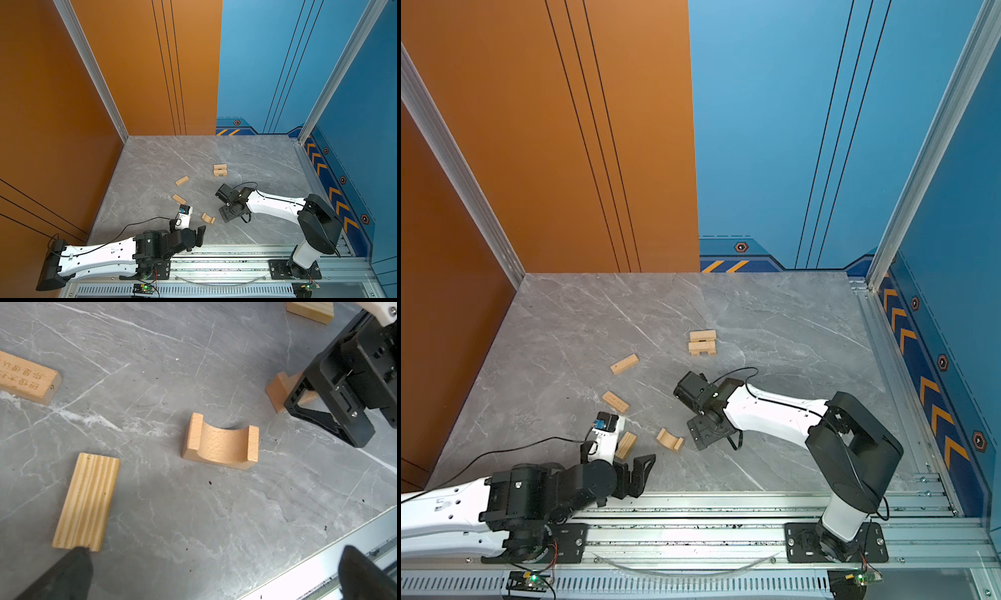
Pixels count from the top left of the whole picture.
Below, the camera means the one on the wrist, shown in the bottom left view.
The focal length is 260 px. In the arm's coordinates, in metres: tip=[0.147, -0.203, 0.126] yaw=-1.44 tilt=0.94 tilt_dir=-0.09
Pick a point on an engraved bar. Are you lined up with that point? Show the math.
Engraved bar: at (1, 371)
Spot straight below the gripper: (169, 553)
Offset right in the image ≈ -0.139 m
Offset up in the image ≈ 0.119 m
Image right, in the arm's axes = (cos(yaw), sin(yaw)) = (cos(-1.44), sin(-1.44)) = (0.130, -0.991)
Image up, in the arm's axes = (-sin(yaw), cos(yaw)) = (0.991, 0.130)
Move = offset right × image right + offset up × image up = -0.139 × (0.130, -0.991) + 0.119 × (0.991, 0.130) = (0.100, 0.153) m
New position = tip + move = (0.147, -0.203) + (0.100, 0.153) = (0.247, -0.050) m
Distance to move = √(0.100² + 0.153²) = 0.183 m
Lined up (within 0.02 m)? 0.183 ≥ 0.02, so no
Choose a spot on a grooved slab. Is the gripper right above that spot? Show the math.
Grooved slab: at (88, 501)
Spot straight below the gripper: (169, 553)
Offset right in the image ≈ -0.061 m
Offset up in the image ≈ 0.032 m
Image right, in the arm's axes = (cos(yaw), sin(yaw)) = (cos(-1.44), sin(-1.44)) = (0.130, -0.991)
Image up, in the arm's axes = (-sin(yaw), cos(yaw)) = (0.991, 0.130)
Move = offset right × image right + offset up × image up = -0.061 × (0.130, -0.991) + 0.032 × (0.991, 0.130) = (0.024, 0.065) m
New position = tip + move = (0.147, -0.203) + (0.024, 0.065) = (0.171, -0.138) m
Distance to move = √(0.024² + 0.065²) = 0.069 m
Lined up (within 0.02 m)? 0.069 ≥ 0.02, so no
